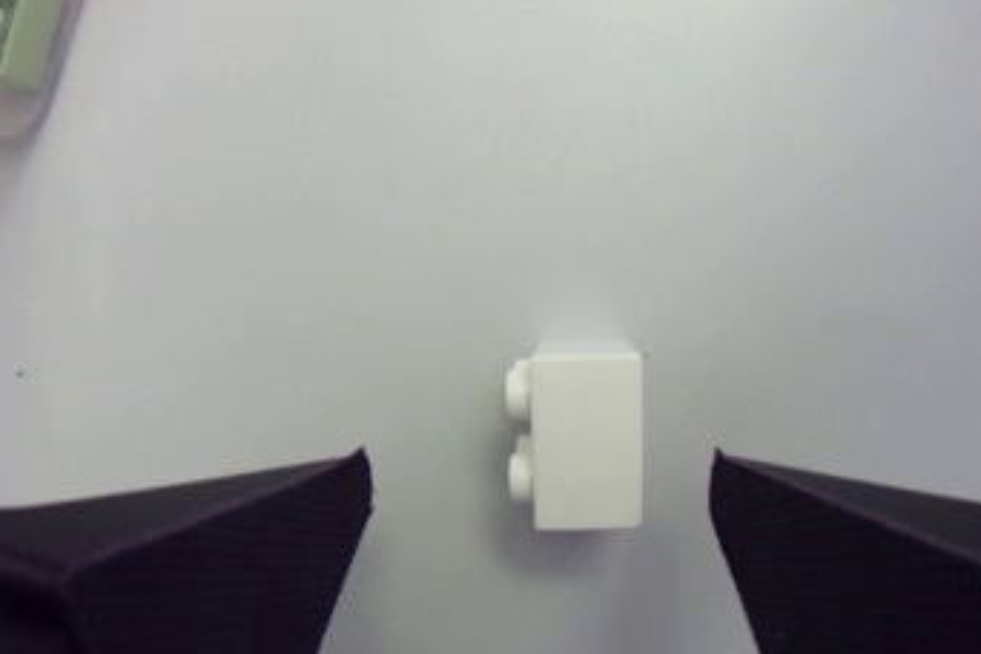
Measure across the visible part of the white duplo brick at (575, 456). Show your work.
Real size ≈ 3.3 cm
Edge pixels: (575, 342), (575, 529)
Size in pixels = 529 - 342 = 187 px
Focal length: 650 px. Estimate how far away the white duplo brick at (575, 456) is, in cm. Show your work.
Depth = focal length * real size / size in pixels = 650 * 3.3 / 187 = 11.5 cm
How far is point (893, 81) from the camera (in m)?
0.135
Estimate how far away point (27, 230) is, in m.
0.148
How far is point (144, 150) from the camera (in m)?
0.145
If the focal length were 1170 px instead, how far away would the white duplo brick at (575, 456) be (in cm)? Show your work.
Depth = focal length * real size / size in pixels = 1170 * 3.3 / 187 = 20.6 cm
